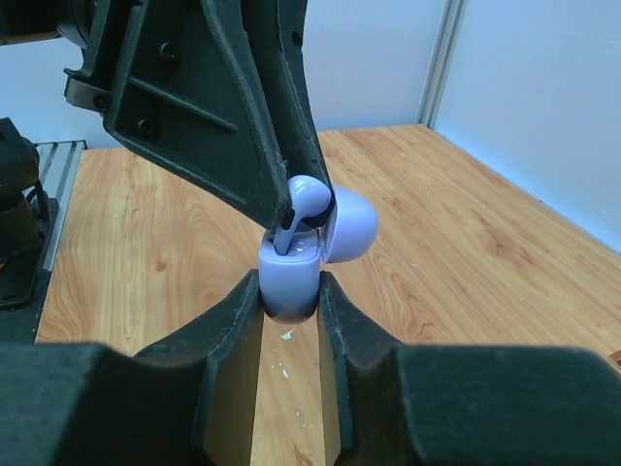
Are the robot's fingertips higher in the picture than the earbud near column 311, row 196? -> No.
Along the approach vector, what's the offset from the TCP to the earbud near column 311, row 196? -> Roughly 0.005 metres ahead of the tips.
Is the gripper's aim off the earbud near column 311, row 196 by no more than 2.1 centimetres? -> No
